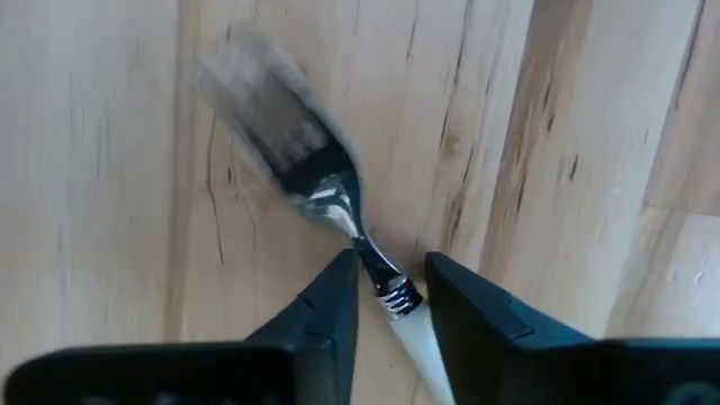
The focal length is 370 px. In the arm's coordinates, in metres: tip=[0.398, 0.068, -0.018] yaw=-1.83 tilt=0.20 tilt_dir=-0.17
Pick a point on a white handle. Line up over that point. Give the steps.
White handle: at (413, 330)
Where the gripper would land: (401, 264)
Error right in the image ≈ 0.002 m
Error up in the image ≈ -0.011 m
Image right, in the arm's axes = (cos(yaw), sin(yaw)) = (cos(-1.83), sin(-1.83)) = (-0.256, -0.967)
Image up, in the arm's axes = (-sin(yaw), cos(yaw)) = (0.967, -0.256)
Move = error right * image right + error up * image up = 0.002 * (-0.256, -0.967) + (-0.011) * (0.967, -0.256) = (-0.011, 0.001) m
Target = tip + move = (0.398, 0.068) + (-0.011, 0.001) = (0.387, 0.069) m
Length of the move = sqrt((-0.011)^2 + 0.001^2) = 0.011 m
Already lined up (within 0.02 m)? 0.011 < 0.02, so yes
